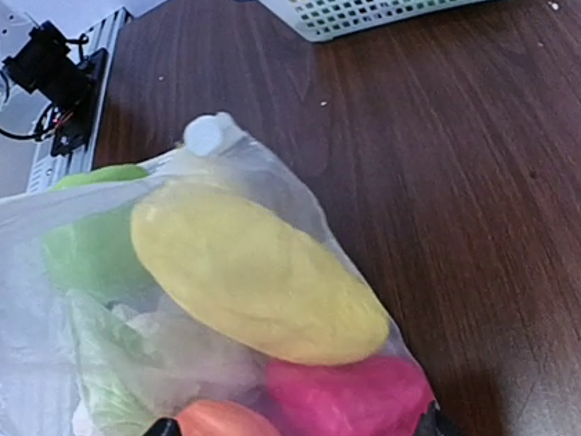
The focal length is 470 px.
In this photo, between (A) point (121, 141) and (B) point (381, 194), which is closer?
(B) point (381, 194)

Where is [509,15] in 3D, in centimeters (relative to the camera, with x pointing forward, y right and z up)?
(36.8, 20.1, 18.1)

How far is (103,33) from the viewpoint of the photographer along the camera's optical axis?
709mm

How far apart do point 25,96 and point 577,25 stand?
837 mm

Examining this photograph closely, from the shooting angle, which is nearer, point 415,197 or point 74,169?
point 415,197

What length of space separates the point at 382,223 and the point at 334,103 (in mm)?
132

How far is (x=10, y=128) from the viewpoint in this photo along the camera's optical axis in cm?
70.3

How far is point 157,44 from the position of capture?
23.54 inches

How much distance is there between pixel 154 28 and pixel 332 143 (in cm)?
40.0

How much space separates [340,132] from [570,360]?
0.825ft

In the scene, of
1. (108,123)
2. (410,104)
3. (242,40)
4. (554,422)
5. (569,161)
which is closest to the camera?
(554,422)

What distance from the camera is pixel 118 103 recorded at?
57.1cm

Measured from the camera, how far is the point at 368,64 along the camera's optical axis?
41.2 cm

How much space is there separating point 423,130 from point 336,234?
0.351 ft

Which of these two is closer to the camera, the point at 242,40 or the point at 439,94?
the point at 439,94

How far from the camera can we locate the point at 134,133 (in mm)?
517

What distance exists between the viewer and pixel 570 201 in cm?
27.6

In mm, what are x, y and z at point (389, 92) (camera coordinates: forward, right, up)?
(387, 85, 107)

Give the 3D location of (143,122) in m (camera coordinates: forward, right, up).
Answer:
(0.521, -0.172, 0.110)

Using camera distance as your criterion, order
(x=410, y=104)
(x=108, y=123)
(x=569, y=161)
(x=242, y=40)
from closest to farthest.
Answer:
1. (x=569, y=161)
2. (x=410, y=104)
3. (x=242, y=40)
4. (x=108, y=123)

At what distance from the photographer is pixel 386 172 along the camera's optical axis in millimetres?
351

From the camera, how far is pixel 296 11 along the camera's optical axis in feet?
1.31

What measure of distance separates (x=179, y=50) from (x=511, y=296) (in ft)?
1.60
